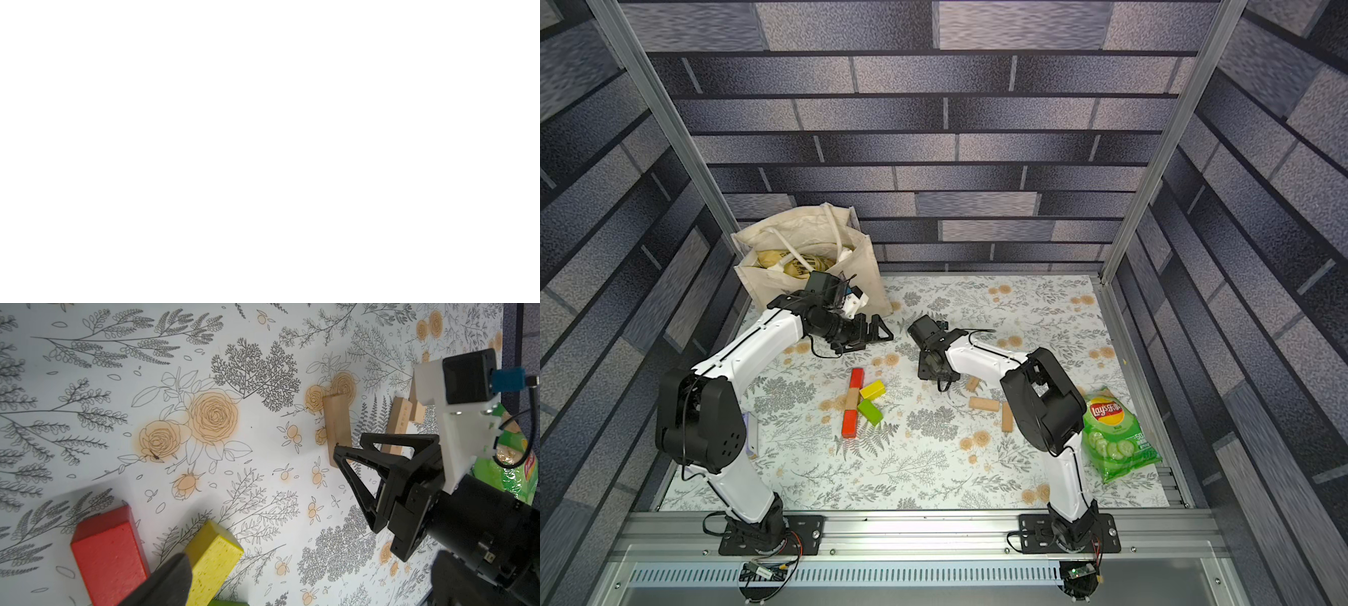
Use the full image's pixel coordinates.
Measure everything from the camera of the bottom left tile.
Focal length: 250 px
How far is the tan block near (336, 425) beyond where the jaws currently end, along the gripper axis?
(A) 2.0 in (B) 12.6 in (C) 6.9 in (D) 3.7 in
C
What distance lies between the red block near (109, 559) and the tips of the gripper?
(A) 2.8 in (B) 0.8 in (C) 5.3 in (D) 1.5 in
C
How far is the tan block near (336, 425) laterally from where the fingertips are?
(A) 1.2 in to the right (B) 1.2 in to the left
A
